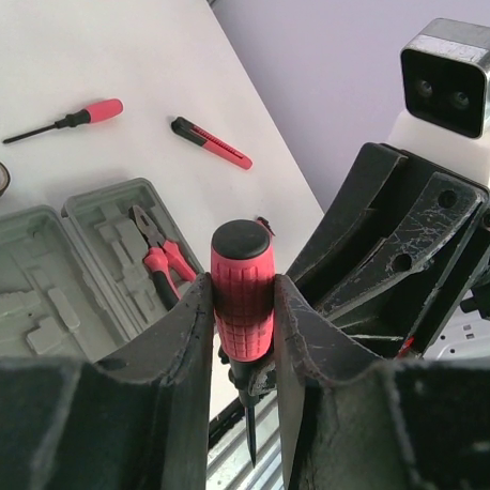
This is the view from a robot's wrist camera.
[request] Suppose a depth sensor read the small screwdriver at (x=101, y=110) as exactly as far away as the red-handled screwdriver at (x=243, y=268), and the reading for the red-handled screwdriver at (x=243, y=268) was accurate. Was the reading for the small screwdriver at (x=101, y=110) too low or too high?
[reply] too low
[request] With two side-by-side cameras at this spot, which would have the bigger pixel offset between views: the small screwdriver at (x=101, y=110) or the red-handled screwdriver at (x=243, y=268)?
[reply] the red-handled screwdriver
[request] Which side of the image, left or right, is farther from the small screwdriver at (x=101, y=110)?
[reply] right
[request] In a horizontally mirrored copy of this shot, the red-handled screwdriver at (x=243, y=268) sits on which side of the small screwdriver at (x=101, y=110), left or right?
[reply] left
